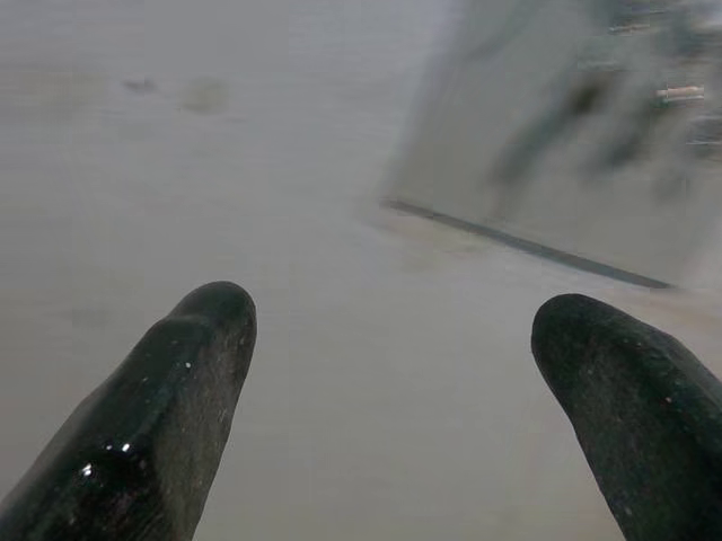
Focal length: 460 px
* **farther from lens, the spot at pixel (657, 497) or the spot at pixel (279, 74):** The spot at pixel (279, 74)
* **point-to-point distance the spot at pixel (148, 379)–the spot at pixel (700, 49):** 16 inches
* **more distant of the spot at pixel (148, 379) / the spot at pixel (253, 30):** The spot at pixel (253, 30)
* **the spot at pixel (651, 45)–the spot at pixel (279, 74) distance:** 10 inches
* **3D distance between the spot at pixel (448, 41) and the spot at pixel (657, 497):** 12 inches
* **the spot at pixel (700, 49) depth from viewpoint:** 13 inches
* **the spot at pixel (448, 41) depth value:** 12 inches
